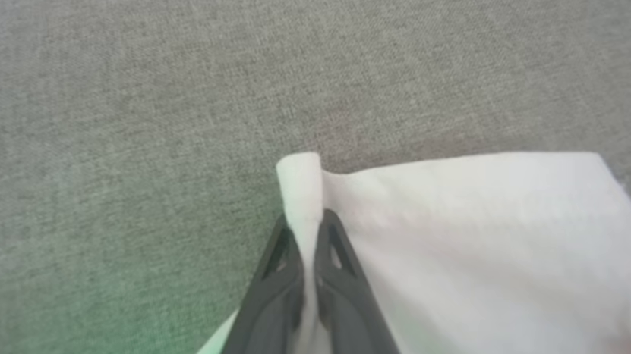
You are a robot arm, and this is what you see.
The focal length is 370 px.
**Question:** Estimate the distance between the camera and the spot at pixel (13, 245). (Unit: centimeters) A rough figure will do.
**Answer:** Looks like 10 cm.

**Question:** distance the spot at pixel (17, 97) and the spot at pixel (152, 335)
(Unit: centimeters) A rough figure will do.
**Answer:** About 8 cm apart.

**Question:** From where this photo was taken, how far away is the spot at pixel (348, 98) in centimeters? A rough figure will do.
**Answer:** Close to 11 cm.

**Question:** Range to the spot at pixel (171, 187) in centimeters? A rough figure will do.
**Answer:** Looks like 10 cm.

**Question:** Quick sanity check: the spot at pixel (147, 305) more than 20 cm out from the camera? (Y/N)
**Answer:** N

**Question:** Say how far the spot at pixel (13, 245) is from the spot at pixel (171, 187). (Unit: centimeters) A rough figure will do.
**Answer:** Estimated: 4 cm.

**Question:** What's the distance to the spot at pixel (152, 335) from the camera position in centimeters? A rough figure will do.
**Answer:** Looks like 10 cm.

